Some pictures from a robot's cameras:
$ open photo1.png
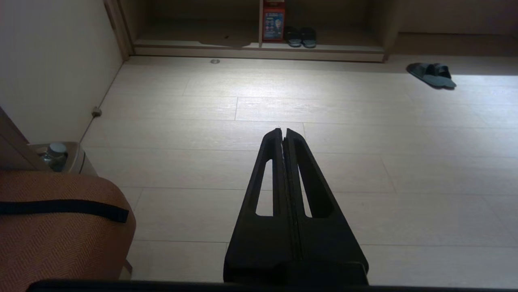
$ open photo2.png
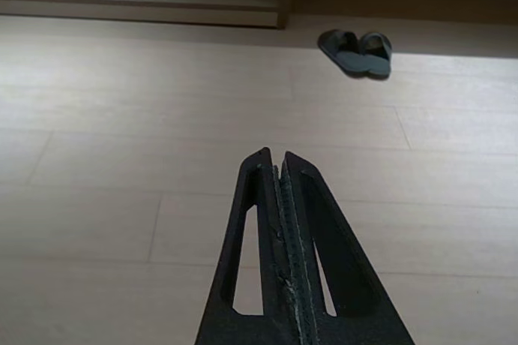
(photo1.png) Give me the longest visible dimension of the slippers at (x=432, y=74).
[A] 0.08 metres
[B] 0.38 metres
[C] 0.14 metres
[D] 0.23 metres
[D] 0.23 metres
